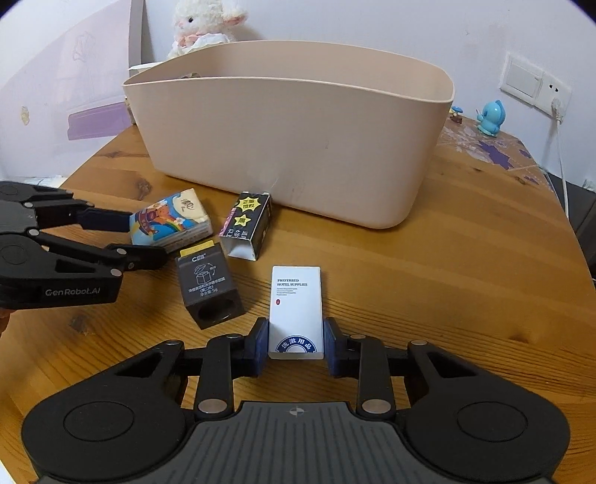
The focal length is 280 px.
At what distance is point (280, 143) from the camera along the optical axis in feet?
0.579

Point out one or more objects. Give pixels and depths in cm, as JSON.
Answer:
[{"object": "black star carton", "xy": [248, 223], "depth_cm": 19.8}, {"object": "black cube box", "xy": [209, 283], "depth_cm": 15.7}]

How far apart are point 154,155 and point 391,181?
23.3 centimetres

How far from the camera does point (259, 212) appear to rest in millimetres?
205

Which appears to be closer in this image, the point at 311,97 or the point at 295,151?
the point at 311,97

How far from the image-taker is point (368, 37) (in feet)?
1.246

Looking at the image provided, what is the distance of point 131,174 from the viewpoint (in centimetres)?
29.2

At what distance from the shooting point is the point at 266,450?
0.145 ft

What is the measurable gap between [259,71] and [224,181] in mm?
204

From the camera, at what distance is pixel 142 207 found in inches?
9.84

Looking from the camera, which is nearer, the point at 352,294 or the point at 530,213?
the point at 352,294

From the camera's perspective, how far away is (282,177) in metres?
0.204

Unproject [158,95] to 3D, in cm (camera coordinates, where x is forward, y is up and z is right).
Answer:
(17.3, 13.4, -11.2)

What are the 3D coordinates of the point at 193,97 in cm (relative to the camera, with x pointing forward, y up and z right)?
(16.4, 11.8, -7.5)

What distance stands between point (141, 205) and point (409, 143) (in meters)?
0.253

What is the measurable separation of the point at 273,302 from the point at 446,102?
0.508 feet

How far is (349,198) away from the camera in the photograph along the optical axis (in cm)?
19.8

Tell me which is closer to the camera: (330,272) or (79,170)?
(330,272)
